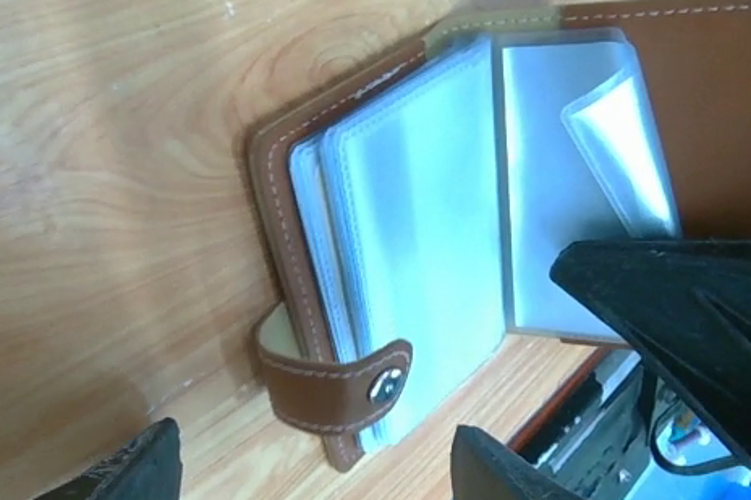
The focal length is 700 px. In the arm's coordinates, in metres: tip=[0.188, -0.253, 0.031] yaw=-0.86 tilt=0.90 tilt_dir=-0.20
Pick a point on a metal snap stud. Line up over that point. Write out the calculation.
Metal snap stud: at (387, 382)
Spot straight below the gripper: (236, 398)
Gap right in the picture ≈ 0.023 m
Gap up in the picture ≈ 0.007 m
Picture right, in the arm's axes = (cos(yaw), sin(yaw)) = (cos(-0.86), sin(-0.86)) = (0.652, -0.758)
Picture up, in the arm's axes = (-sin(yaw), cos(yaw)) = (0.758, 0.652)
Move = gap right × picture right + gap up × picture up = 0.023 × (0.652, -0.758) + 0.007 × (0.758, 0.652) = (0.020, -0.013) m
Target = tip + move = (0.188, -0.253) + (0.020, -0.013) = (0.208, -0.266) m
Distance to move = √(0.020² + (-0.013)²) = 0.024 m
Lined up already (within 0.02 m)? 0.024 ≥ 0.02, so no
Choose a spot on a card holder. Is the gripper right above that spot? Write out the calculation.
Card holder: at (730, 50)
Spot straight below the gripper: (236, 398)
Gap right in the picture ≈ 0.089 m
Gap up in the picture ≈ 0.079 m
Picture right, in the arm's axes = (cos(yaw), sin(yaw)) = (cos(-0.86), sin(-0.86)) = (0.652, -0.758)
Picture up, in the arm's axes = (-sin(yaw), cos(yaw)) = (0.758, 0.652)
Move = gap right × picture right + gap up × picture up = 0.089 × (0.652, -0.758) + 0.079 × (0.758, 0.652) = (0.118, -0.016) m
Target = tip + move = (0.188, -0.253) + (0.118, -0.016) = (0.306, -0.269) m
Distance to move = √(0.118² + (-0.016)²) = 0.119 m
Lined up (within 0.02 m)? 0.119 ≥ 0.02, so no
